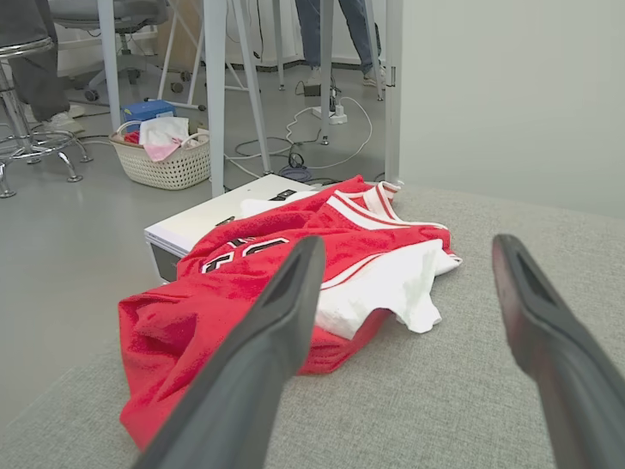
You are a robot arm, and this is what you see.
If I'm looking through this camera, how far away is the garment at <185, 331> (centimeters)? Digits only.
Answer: 26.5
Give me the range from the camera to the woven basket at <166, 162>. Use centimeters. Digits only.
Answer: 136.3
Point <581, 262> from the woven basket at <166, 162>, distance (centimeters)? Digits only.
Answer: 125.5
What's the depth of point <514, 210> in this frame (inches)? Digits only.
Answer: 17.2
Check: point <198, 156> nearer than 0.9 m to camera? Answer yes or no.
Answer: no
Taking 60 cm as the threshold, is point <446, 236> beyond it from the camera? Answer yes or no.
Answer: no
